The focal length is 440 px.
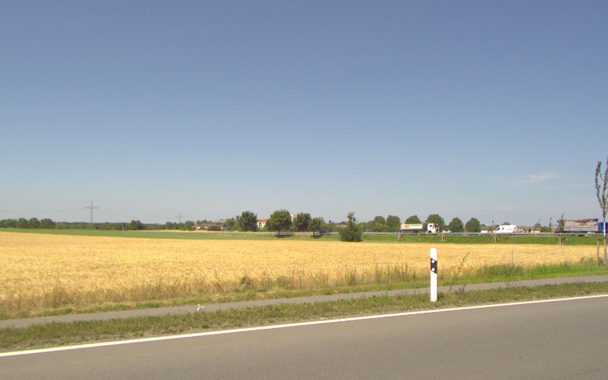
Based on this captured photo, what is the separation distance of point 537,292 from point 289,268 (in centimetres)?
839

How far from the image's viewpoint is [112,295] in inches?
491

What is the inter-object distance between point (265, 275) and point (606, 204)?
67.1 ft

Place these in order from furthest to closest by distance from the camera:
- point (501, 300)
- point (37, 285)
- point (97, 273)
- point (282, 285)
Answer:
point (282, 285)
point (97, 273)
point (37, 285)
point (501, 300)

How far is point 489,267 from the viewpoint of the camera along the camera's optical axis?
20.1 meters

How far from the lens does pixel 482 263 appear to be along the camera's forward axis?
66.0 feet

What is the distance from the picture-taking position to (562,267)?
22154 mm

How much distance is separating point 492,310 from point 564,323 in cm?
109

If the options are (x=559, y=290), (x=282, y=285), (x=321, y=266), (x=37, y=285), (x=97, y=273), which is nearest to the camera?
(x=559, y=290)

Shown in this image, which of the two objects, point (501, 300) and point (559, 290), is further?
point (559, 290)

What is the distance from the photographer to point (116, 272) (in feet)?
45.7

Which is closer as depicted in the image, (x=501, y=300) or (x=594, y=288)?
(x=501, y=300)

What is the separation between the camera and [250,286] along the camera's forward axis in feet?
47.5

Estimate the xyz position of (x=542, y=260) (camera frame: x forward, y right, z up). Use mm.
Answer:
(23038, 11838, -3439)

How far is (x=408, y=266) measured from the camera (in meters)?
18.3

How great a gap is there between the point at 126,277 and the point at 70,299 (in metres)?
1.77

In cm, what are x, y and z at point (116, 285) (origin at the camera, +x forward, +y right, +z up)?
(1258, -563, -273)

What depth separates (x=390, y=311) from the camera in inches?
286

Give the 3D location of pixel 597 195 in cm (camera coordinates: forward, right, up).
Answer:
(2592, 1605, -35)

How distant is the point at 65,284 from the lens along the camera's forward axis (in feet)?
40.0

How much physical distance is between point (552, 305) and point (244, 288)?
868 centimetres

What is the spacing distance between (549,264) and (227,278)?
16.0 meters

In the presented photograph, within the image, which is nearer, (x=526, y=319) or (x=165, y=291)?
(x=526, y=319)
